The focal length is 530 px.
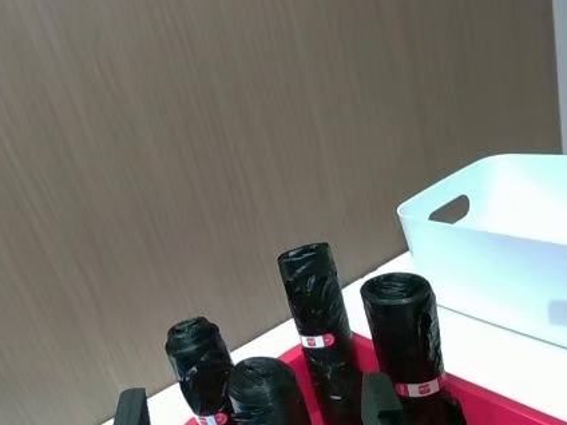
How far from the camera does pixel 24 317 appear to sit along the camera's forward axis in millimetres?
502

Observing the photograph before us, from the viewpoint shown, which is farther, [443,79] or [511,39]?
[511,39]

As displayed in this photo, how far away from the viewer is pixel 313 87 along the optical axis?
2.094 feet

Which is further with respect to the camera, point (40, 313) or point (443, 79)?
point (443, 79)

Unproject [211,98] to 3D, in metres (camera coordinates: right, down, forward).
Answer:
(-0.079, -0.124, 0.573)

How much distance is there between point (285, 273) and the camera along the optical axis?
0.44 meters

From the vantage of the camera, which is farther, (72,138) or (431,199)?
(431,199)

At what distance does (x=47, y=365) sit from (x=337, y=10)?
51.8 centimetres

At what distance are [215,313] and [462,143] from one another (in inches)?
17.13

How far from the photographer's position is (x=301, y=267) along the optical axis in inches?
16.97

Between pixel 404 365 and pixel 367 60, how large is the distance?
0.43m

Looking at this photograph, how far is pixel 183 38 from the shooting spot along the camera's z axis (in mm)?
546

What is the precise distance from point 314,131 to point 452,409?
14.50 inches

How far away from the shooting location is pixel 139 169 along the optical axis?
1.778ft

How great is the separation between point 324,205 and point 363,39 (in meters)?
0.21

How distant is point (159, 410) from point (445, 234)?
1.172 ft

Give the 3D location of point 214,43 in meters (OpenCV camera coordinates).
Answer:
(-0.075, -0.181, 0.564)

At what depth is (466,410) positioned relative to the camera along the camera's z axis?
39.3 cm

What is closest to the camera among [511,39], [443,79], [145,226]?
[145,226]

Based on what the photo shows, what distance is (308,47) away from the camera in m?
0.63

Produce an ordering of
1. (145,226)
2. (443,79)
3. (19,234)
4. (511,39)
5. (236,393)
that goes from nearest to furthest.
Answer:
(236,393) < (19,234) < (145,226) < (443,79) < (511,39)

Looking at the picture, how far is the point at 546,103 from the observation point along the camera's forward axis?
2.850 feet

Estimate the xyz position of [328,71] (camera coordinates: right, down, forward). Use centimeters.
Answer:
(5.3, -16.9, 64.6)
